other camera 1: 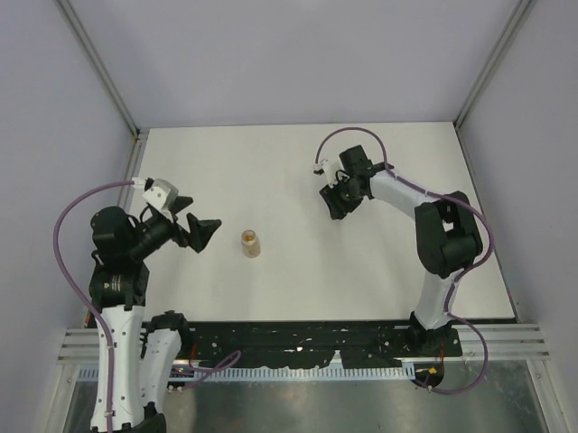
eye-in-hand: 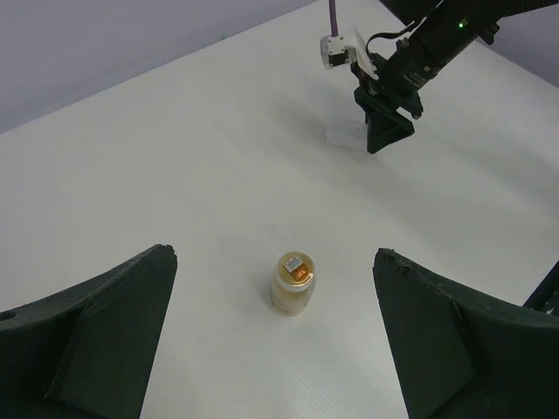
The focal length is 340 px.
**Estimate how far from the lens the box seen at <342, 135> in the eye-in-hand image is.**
I'd say 57.5 cm.

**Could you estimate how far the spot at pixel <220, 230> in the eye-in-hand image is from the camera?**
Roughly 47.1 cm from the viewpoint.

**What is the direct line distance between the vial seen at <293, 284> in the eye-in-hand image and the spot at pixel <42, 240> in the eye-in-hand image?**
Estimated: 34.4 cm.

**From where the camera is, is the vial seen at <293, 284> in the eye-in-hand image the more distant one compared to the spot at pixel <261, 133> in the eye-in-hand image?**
no

